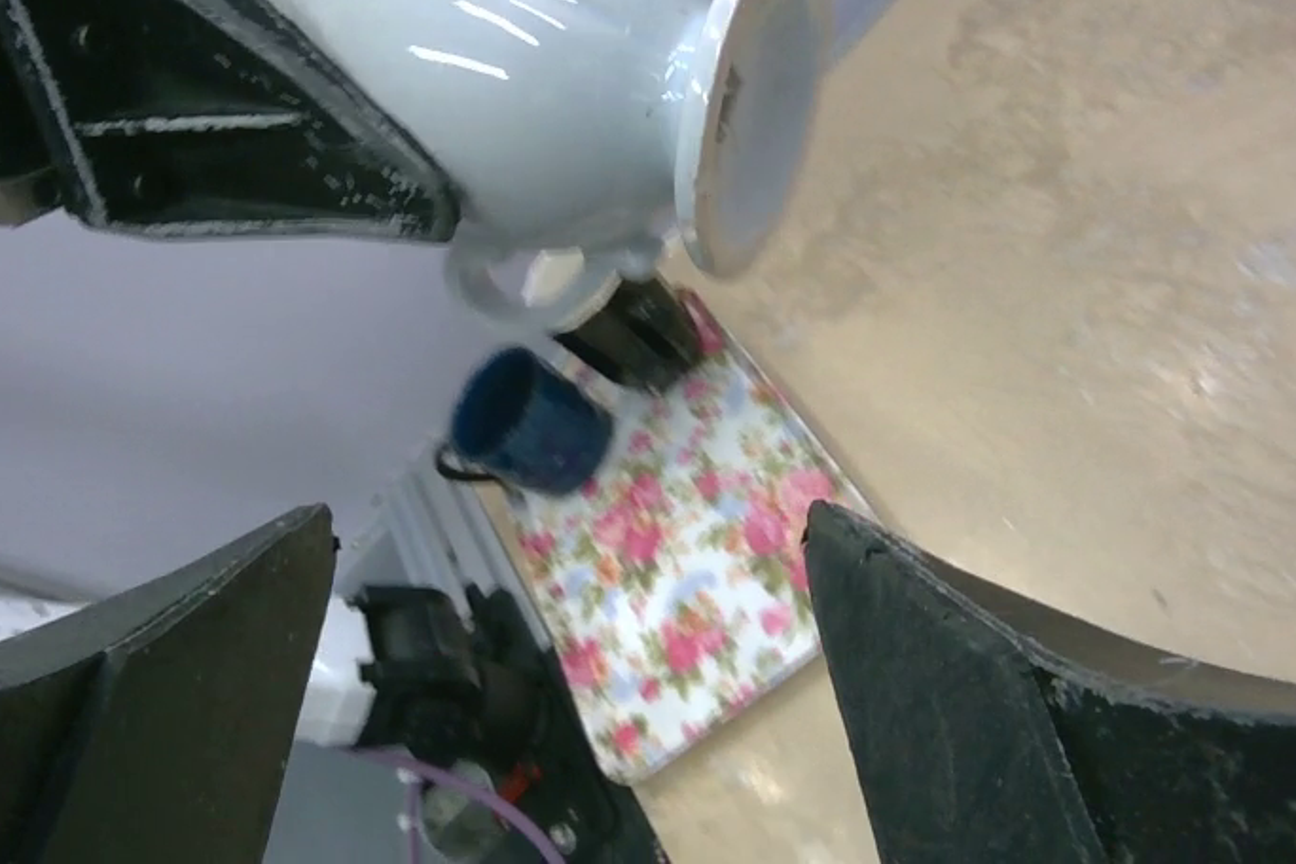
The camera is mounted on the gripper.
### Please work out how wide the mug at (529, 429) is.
0.113 m

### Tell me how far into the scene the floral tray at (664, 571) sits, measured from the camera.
0.523 m

